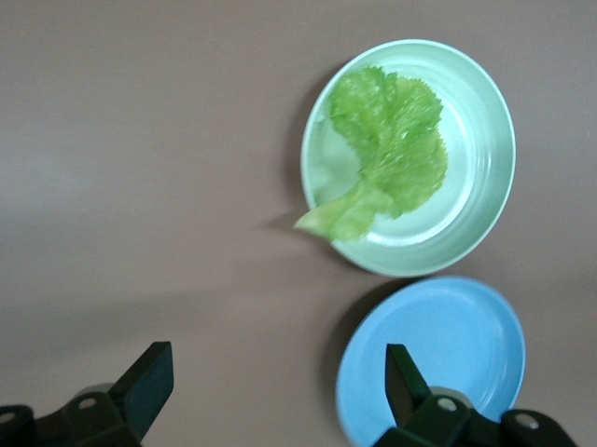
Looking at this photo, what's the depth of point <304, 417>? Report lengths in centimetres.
34.5 centimetres.
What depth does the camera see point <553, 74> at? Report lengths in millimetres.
345 millimetres.
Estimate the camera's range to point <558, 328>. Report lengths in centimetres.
39.2 centimetres.
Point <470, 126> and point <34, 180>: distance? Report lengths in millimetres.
361 millimetres.
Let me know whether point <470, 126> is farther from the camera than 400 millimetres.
No.
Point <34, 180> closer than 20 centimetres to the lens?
No.
